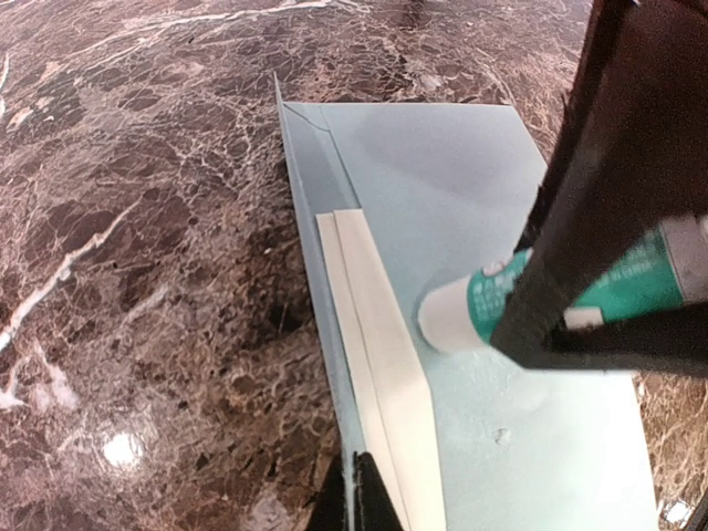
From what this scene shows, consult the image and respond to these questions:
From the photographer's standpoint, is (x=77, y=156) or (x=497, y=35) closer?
(x=77, y=156)

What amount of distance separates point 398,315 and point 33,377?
4.82 inches

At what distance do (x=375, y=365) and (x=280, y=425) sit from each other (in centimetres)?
3.3

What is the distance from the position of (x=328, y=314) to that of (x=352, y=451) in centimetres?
4.1

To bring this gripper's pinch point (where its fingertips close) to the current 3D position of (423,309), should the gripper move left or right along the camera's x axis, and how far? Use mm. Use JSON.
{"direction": "right", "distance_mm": 22}

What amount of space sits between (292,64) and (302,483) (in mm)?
164

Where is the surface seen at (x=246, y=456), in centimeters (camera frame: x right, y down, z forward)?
(-2.8, 5.3, 9.5)

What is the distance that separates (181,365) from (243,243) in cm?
4.3

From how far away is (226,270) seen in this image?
115mm

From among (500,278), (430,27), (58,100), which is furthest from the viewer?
(430,27)

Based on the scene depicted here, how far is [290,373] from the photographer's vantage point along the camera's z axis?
10.6cm

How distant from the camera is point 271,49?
0.517 feet

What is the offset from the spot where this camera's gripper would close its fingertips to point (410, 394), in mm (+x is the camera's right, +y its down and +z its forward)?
(17, -17, 14)

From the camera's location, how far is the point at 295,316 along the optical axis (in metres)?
0.112

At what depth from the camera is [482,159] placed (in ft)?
0.479

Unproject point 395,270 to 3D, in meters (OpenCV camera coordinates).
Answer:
(0.016, 0.001, 0.121)

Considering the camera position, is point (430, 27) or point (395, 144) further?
point (430, 27)

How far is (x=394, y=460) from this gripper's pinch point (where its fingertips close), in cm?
1.3

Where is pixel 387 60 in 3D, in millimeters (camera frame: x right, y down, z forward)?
(21, -99, 164)

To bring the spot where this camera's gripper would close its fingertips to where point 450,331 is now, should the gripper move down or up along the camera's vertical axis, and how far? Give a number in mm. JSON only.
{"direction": "up", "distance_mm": 36}

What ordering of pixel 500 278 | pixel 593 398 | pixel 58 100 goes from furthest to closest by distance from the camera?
1. pixel 58 100
2. pixel 593 398
3. pixel 500 278

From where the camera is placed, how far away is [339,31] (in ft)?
0.556

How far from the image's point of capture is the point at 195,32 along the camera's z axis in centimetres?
15.9

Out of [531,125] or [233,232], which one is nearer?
[233,232]

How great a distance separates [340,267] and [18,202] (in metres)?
0.133

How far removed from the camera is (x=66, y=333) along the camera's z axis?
0.325ft

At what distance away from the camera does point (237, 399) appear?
101 mm
